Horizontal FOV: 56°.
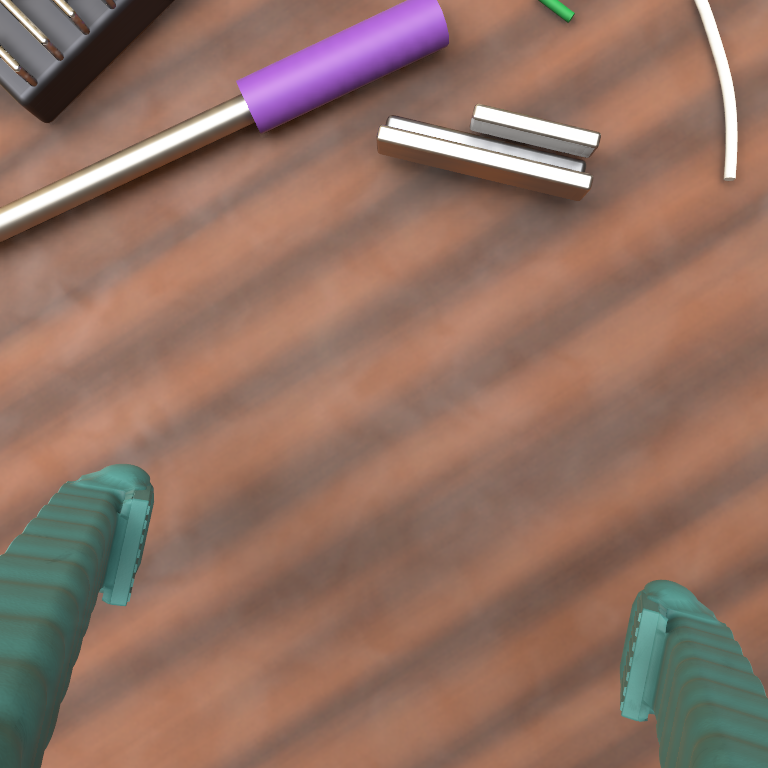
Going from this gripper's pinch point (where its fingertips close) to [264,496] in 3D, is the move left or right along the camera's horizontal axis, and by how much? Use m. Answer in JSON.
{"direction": "left", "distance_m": 0.059}

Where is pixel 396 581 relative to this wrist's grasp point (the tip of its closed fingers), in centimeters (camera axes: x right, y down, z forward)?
(0.6, 1.8, 6.3)

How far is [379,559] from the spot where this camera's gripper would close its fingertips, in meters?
0.064

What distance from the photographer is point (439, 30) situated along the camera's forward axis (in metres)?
0.340

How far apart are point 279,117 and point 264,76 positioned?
19 millimetres

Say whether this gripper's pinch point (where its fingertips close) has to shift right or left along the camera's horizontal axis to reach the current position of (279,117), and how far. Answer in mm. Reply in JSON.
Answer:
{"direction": "left", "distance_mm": 50}

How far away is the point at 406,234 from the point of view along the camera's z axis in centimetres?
36.0

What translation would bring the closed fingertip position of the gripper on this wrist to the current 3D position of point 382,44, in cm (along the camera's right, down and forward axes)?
(-0.1, -23.6, 4.4)

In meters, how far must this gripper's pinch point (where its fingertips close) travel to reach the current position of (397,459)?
0.077

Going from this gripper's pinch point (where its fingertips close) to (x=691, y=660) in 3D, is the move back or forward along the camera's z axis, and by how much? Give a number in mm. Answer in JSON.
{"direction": "back", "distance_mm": 86}

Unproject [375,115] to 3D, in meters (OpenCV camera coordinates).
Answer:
(-0.004, -0.133, 0.361)

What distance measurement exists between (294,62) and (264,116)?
28 millimetres

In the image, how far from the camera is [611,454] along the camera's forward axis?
355 mm

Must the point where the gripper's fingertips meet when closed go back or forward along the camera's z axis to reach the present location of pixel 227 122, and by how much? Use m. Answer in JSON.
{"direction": "forward", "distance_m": 0.051}

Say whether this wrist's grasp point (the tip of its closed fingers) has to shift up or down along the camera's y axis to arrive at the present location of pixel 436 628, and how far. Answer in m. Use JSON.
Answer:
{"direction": "down", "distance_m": 0.041}

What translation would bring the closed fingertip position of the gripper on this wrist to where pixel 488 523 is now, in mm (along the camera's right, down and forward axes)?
(51, -10, 63)

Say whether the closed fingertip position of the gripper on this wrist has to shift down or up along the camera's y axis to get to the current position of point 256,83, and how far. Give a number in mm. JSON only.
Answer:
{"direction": "up", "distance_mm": 218}

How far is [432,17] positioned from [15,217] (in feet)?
0.711

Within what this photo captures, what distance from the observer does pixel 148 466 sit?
359mm

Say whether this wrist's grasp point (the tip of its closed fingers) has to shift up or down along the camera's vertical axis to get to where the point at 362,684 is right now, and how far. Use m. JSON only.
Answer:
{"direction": "down", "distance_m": 0.068}
